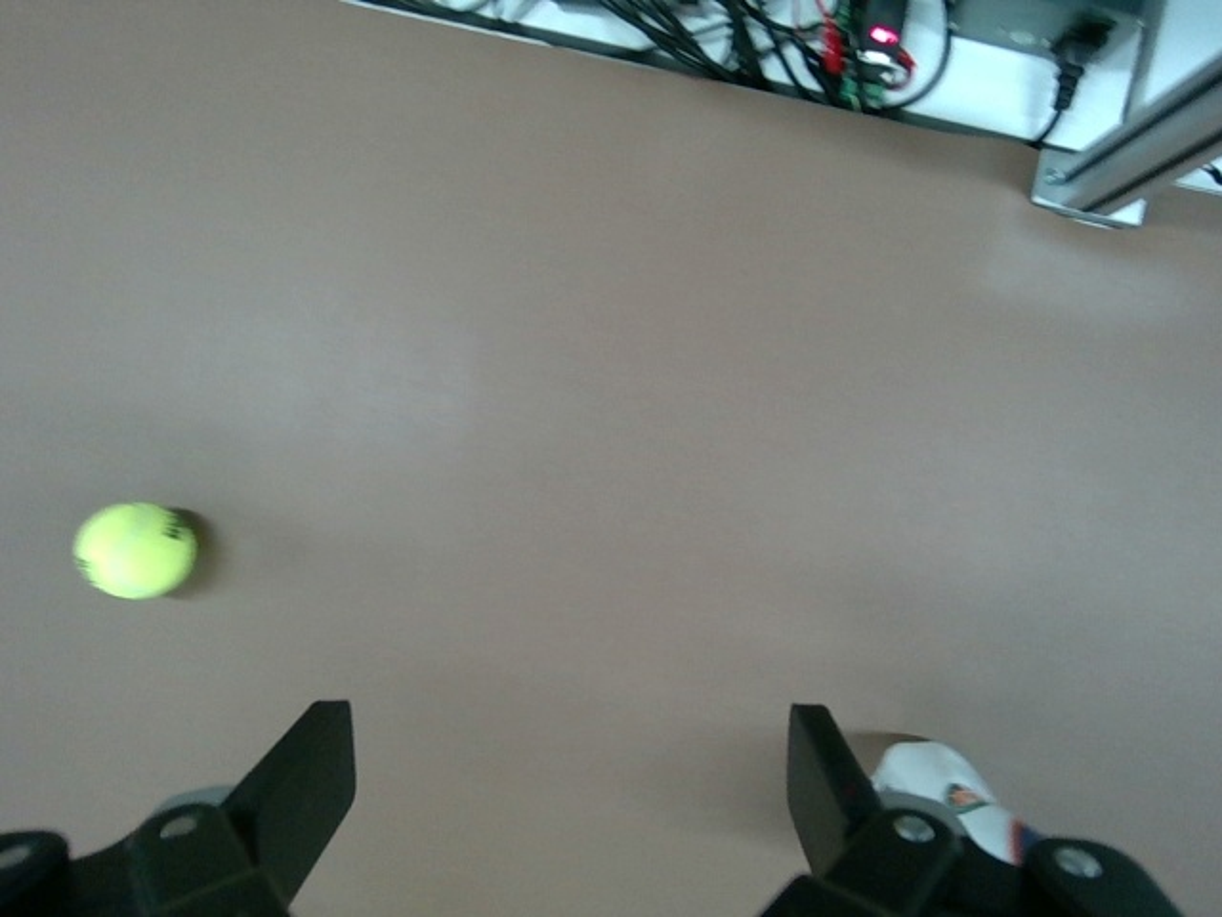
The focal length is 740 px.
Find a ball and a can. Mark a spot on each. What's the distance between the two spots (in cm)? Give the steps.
Ball: at (132, 551), depth ≈ 50.4 cm
Can: at (942, 788), depth ≈ 48.1 cm
Gap in the image plane ≈ 56.6 cm
Depth gap = 50.4 − 48.1 = 2.3 cm
Distance = √(gap in the image plane² + depth gap²) = √(56.6² + 2.3²) = 56.6 cm
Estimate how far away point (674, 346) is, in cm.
55.2
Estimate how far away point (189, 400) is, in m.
0.56
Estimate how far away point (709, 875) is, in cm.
55.2
